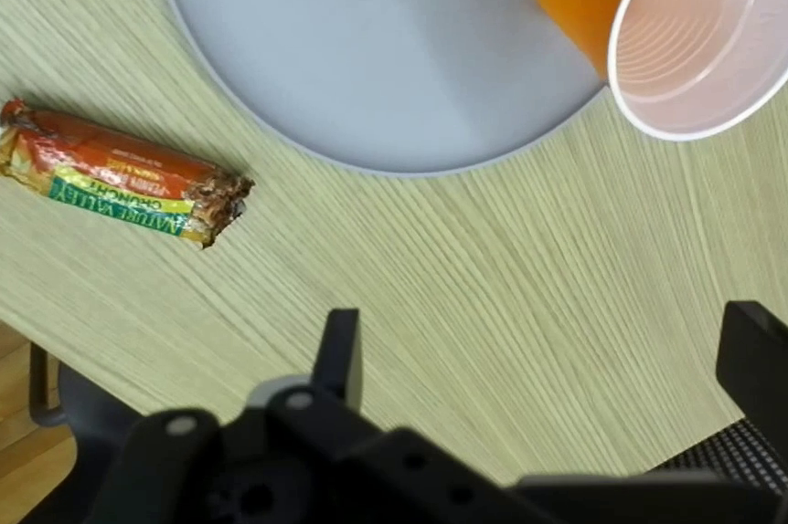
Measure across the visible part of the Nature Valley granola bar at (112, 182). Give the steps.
Actual size ≈ 4.3 cm
Edge pixels: (102, 214), (129, 135)
Apparent size = sqrt((129 - 102)^2 + (214 - 135)^2) = 83 px
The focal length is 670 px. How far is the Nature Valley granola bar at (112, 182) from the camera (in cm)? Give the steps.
Depth = focal length * actual size / apparent size = 670 * 4.3 / 83 = 34.7 cm
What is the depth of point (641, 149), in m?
0.433
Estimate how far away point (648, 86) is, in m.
0.297
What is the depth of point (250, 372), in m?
0.467
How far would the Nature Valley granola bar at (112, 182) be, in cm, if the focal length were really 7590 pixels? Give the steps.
Depth = focal length * actual size / apparent size = 7590 * 4.3 / 83 = 393.2 cm
